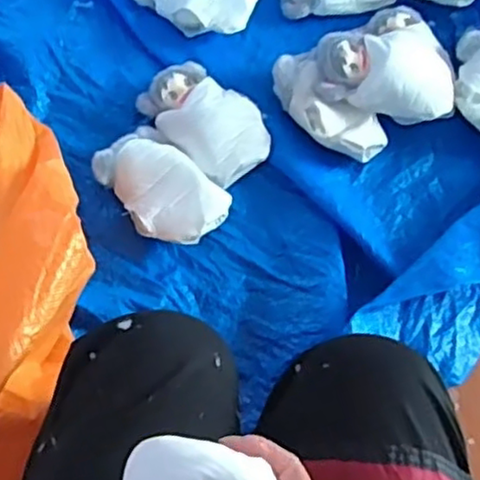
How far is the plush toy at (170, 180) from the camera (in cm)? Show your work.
Edge pixels: (97, 151), (198, 242)
Physical span: about 18.2 cm
Apparent span = sqrt((198 - 97)^2 + (242 - 151)^2) = 136 px
Focal length: about 670 px
Distance = focal length * physical span / apparent span = 670 * 18.2 / 136 = 89.7 cm
